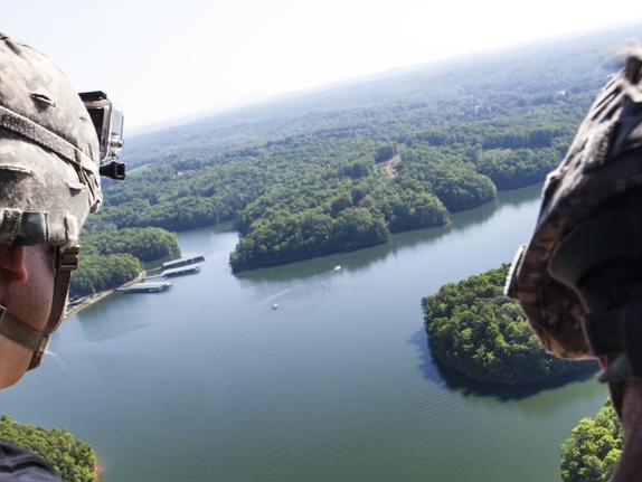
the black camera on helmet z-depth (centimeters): 73.7
